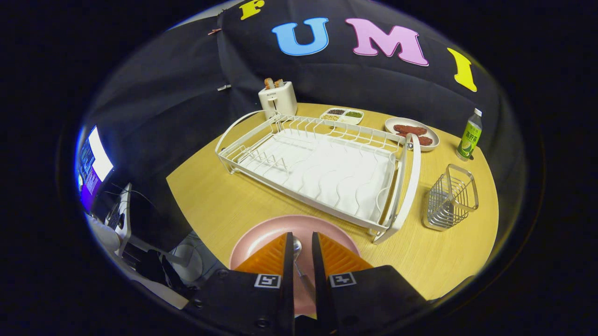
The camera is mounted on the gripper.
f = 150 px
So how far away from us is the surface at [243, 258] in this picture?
About 0.187 metres
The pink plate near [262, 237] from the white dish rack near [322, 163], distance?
About 0.222 metres
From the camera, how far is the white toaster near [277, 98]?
About 0.468 metres
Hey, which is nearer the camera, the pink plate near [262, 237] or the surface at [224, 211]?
The pink plate near [262, 237]
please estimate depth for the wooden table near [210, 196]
About 0.334 metres
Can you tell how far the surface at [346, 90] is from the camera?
About 0.586 metres
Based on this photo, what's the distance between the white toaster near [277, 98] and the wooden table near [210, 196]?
About 0.414 metres
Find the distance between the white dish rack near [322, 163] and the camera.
About 0.346 metres
